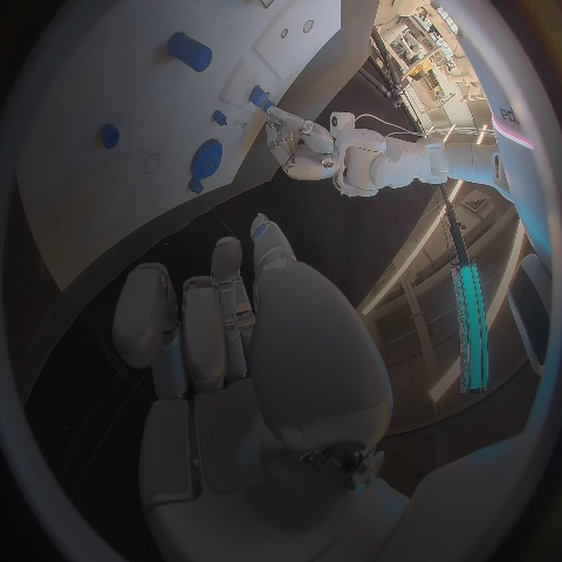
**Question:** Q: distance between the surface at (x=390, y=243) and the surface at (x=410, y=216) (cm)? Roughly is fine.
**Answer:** 29 centimetres.

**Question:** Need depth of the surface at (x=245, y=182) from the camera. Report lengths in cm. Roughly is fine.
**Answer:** 47 centimetres.

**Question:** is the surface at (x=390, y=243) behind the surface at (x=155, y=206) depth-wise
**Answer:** Yep.

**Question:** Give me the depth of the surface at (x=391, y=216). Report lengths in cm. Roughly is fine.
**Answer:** 101 centimetres.

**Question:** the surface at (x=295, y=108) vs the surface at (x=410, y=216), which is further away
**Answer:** The surface at (x=410, y=216).

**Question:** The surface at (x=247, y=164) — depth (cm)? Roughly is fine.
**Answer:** 38 centimetres.

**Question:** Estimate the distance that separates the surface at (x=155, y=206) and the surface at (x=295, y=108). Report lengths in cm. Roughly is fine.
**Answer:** 39 centimetres.

